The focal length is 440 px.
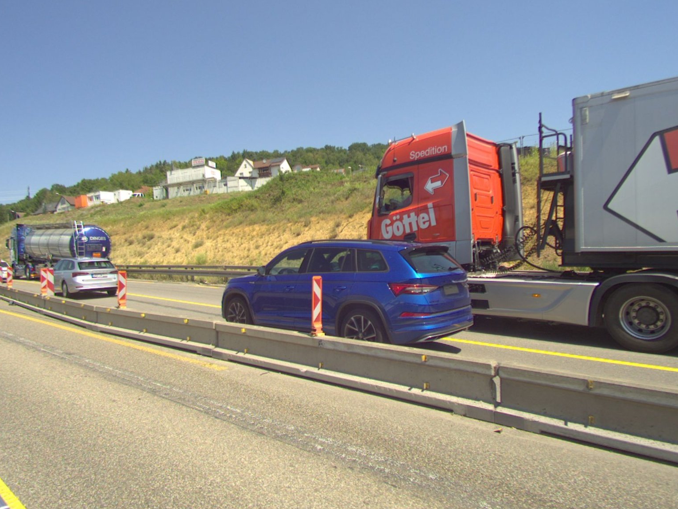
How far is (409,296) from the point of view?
215 inches

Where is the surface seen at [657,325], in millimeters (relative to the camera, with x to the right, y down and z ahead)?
(4776, 1032, 6932)

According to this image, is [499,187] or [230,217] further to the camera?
[230,217]

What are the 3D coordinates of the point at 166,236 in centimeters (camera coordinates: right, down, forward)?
(-1647, -162, 4118)

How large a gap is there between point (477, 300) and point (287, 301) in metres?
2.89

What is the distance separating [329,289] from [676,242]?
4696 millimetres

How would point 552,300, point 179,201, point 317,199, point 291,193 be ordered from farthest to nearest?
1. point 179,201
2. point 291,193
3. point 317,199
4. point 552,300

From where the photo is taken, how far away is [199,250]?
33427mm

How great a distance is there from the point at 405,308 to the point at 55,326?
7.89 meters

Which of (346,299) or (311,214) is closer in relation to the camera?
(346,299)

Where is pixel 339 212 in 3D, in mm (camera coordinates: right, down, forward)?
(-27, -2497, 27036)

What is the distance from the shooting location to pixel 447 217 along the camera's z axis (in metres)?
8.48

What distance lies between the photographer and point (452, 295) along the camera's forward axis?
5.34 metres

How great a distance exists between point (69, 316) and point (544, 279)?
9917 mm

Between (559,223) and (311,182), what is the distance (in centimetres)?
2952

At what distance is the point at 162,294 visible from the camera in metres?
16.9

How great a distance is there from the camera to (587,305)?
22.6 ft

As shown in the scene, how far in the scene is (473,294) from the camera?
17.8 feet

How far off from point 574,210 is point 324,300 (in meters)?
4.62

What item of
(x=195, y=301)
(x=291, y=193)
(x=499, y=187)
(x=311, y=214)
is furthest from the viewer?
(x=291, y=193)

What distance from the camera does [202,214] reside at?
1626 inches

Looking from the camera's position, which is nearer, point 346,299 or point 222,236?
point 346,299

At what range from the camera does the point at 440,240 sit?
258 inches
